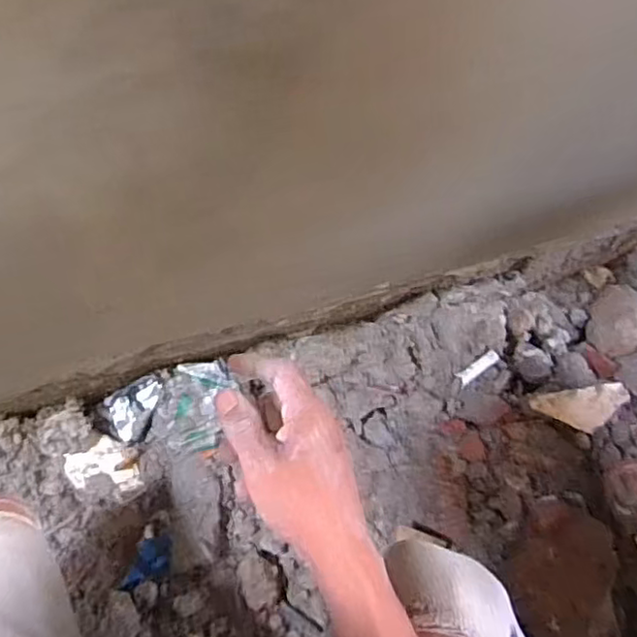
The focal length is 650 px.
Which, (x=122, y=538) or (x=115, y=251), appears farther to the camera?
(x=122, y=538)

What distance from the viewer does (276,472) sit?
37.7 centimetres

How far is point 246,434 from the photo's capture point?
395mm

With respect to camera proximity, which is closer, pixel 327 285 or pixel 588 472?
pixel 327 285

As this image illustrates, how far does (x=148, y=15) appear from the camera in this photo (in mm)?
363

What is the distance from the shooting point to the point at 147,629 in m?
0.771

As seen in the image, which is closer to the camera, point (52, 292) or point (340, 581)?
point (340, 581)

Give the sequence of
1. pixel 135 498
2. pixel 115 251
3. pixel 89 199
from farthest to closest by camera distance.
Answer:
pixel 135 498 > pixel 115 251 > pixel 89 199

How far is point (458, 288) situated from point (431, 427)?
0.652 ft

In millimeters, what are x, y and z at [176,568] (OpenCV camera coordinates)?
(-172, 304, 792)

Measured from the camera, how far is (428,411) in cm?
89.1

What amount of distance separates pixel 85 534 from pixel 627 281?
2.878ft

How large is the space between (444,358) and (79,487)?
1.706 feet

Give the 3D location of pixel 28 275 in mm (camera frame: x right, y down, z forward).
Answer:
(-259, -38, 578)

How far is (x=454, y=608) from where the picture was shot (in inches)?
16.83

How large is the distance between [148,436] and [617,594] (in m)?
0.624

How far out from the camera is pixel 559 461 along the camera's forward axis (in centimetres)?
87.5

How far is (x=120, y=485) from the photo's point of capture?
2.816 feet

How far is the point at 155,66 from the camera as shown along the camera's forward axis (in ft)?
1.305

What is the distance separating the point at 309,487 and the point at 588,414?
2.147ft

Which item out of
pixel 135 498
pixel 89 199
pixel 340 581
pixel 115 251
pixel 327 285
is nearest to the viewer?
pixel 340 581

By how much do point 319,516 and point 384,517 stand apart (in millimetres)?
504

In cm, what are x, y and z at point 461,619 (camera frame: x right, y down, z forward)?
(9.3, 19.5, 42.5)
